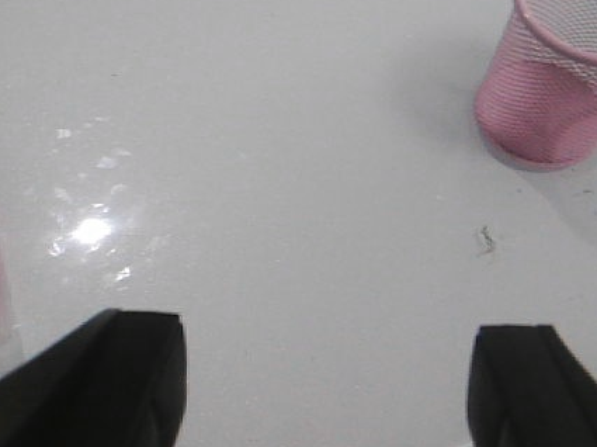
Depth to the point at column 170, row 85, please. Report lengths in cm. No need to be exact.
Around 44 centimeters

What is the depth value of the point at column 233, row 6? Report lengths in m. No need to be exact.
Around 0.47 meters

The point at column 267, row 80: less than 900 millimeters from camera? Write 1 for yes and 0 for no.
1

